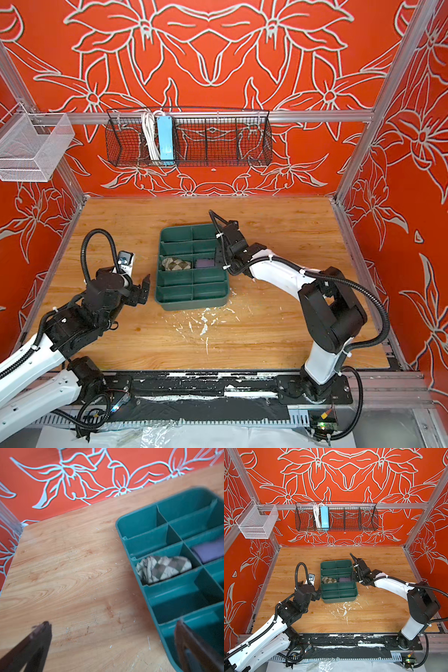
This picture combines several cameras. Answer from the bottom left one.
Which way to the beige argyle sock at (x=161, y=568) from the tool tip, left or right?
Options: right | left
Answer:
right
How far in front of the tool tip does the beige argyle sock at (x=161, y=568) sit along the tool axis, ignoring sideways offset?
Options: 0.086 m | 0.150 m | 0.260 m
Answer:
0.150 m
